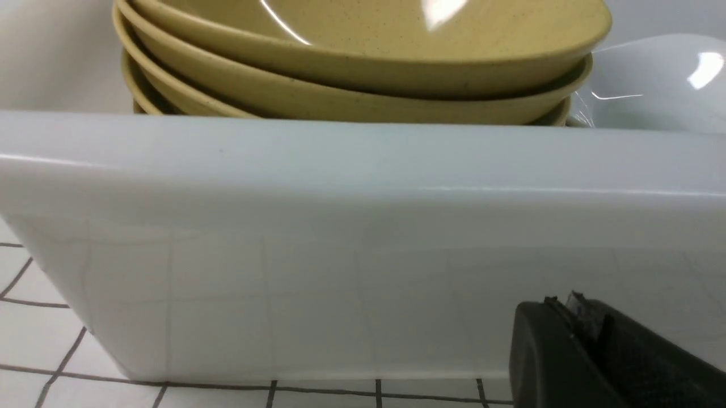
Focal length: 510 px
**Question:** How far is the surface at (417, 378) from me, looking through this camera? Report lengths in meters. Tell me briefly.
**Answer:** That's 0.223 m.

**Question:** Tell me the distance between the camera and the surface at (413, 183). Report lengths in meters. Tell me briefly.
**Answer:** Approximately 0.117 m.

**Question:** does the surface at (520, 349) sit closer to the lens than the surface at (5, 358) does
**Answer:** Yes

**Question:** Of the two, the surface at (152, 104) and the surface at (564, 212), which is closest to the camera? Tell me briefly.
**Answer:** the surface at (564, 212)

**Question:** i need the depth for the surface at (587, 305)
Report lengths in meters. Tell me briefly.
**Answer:** Somewhere near 0.108 m.

**Question:** Please estimate how far the surface at (417, 378) lies from the surface at (413, 183). Report lengths in meters. Tell me briefly.
**Answer:** About 0.133 m apart.

**Question:** Next, the distance between the surface at (520, 349) and the surface at (587, 305). Report lengths in meters. Tell me briefly.
**Answer:** I get 0.017 m.

